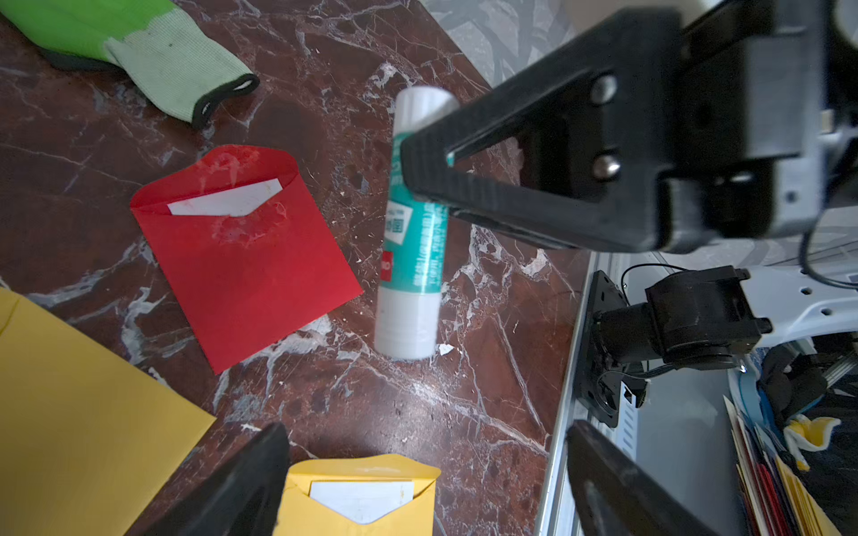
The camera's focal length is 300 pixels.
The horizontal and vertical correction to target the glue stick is 0.00m to the left and 0.05m up.
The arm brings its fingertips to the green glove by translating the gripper 0.21m to the left, 0.13m up and 0.20m forward.
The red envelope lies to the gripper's left.
